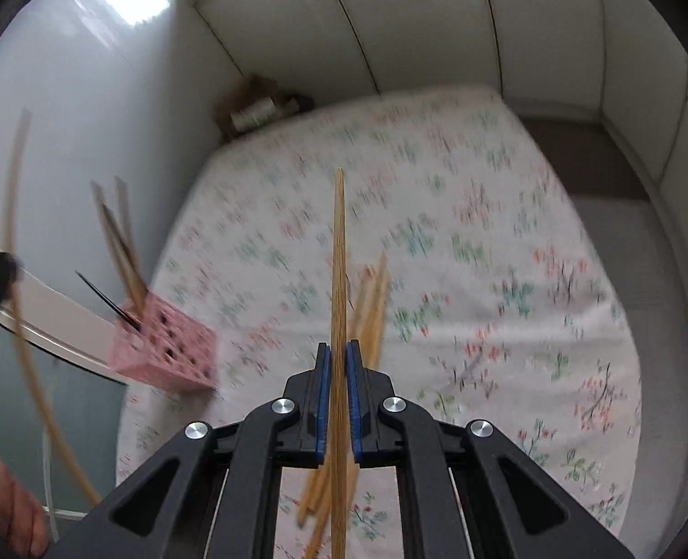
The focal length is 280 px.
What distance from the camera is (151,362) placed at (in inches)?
7.44

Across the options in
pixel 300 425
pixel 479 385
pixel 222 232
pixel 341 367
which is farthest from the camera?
pixel 222 232

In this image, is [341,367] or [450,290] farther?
[450,290]

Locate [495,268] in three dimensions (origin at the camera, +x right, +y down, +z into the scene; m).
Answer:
(0.132, -0.010, 0.219)

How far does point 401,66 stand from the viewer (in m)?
0.640

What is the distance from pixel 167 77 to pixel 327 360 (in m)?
0.780

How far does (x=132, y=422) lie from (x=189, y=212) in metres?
0.362

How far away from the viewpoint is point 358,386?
0.088 meters

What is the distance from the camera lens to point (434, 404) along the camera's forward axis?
0.613 feet

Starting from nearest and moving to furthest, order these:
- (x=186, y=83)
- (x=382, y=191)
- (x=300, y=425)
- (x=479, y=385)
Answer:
(x=300, y=425), (x=479, y=385), (x=382, y=191), (x=186, y=83)

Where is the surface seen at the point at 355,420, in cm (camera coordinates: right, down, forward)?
(0.3, 4.1, 7.4)

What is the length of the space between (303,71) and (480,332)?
0.879m

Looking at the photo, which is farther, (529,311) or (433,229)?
(433,229)

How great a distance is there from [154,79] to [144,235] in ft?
1.298

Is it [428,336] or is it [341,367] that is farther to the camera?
[428,336]

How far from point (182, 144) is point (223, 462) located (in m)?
0.725

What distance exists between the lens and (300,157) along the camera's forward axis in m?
0.393

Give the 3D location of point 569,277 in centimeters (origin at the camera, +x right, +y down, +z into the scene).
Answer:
(19.6, -0.3, 18.6)

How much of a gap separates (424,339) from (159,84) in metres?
0.767

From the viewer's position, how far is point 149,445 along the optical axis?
0.797 ft

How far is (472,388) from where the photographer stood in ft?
0.597

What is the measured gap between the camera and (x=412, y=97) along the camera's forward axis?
0.374 meters

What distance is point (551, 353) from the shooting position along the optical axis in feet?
0.550
